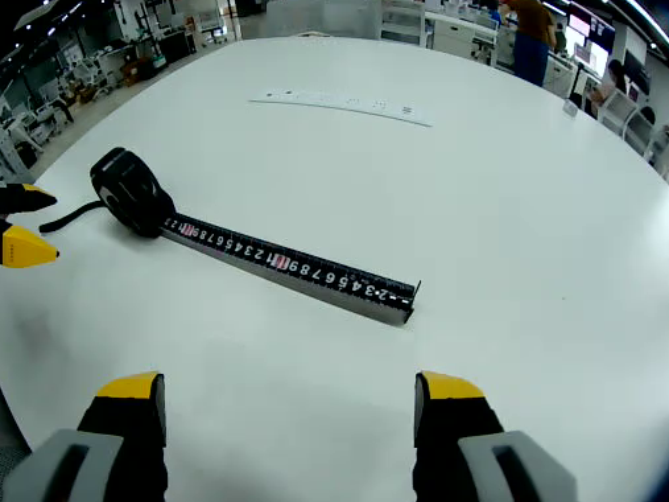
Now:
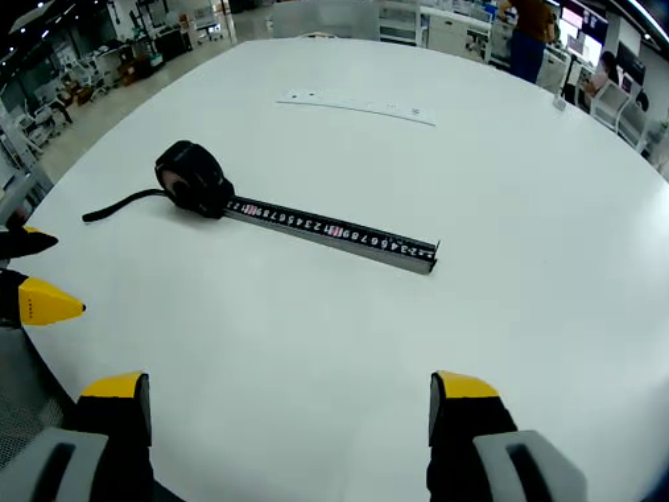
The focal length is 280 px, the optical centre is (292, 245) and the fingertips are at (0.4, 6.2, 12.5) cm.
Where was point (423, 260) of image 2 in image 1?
[397, 307]
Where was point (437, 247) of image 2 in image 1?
[416, 291]
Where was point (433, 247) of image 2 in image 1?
[411, 290]
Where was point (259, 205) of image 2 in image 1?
[196, 224]
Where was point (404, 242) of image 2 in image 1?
[371, 281]
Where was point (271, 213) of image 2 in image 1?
[208, 235]
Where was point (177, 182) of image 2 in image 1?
[108, 196]
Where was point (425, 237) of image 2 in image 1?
[400, 274]
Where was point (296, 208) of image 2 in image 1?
[236, 230]
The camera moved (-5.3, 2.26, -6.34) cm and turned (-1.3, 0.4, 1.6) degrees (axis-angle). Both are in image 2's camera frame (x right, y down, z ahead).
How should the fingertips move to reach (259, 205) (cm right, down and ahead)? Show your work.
Match in image 1: (196, 224)
Lens distortion: small
Corrected for the turn = (196, 224) rotated by (1.3, -0.4, -1.6) degrees = (193, 220)
Shift in x = 193 − 259 = -66 px
Pixels from centre = 193 − 292 = -99 px
Depth = (focal length × move right − pixels from centre × move ahead) ÷ shift = (280 × (-5.3) − (-99) × (-6.34)) ÷ (-66) = (-1484 − 627.66) ÷ (-66) = -2111.66 ÷ (-66) = 32.0 cm
Right of the camera = (x − centre x) × depth ÷ focal length = (259 − 292) × 32.0 ÷ 280 = -3.8 cm
Down from the camera = (y − centre y) × depth ÷ focal length = (205 − 245) × 32.0 ÷ 280 = -4.6 cm
Offset = (right, down, depth) − fingertips = (-3.8, -4.6, 32.0) − (0.4, 6.2, 12.5) = (-4.2, -10.8, 19.5) cm
Between the fingers? no
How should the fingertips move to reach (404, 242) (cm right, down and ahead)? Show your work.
Match in image 1: (371, 281)
Lens distortion: too large to triangulate
Estimated depth ≈ 25.7 cm
Right of the camera ≈ 10.9 cm
Down from the camera ≈ -0.3 cm
Offset = (right, down, depth) − fingertips = (10.9, -0.3, 25.7) − (0.4, 6.2, 12.5) = (10.5, -6.5, 13.2) cm
Between the fingers? no
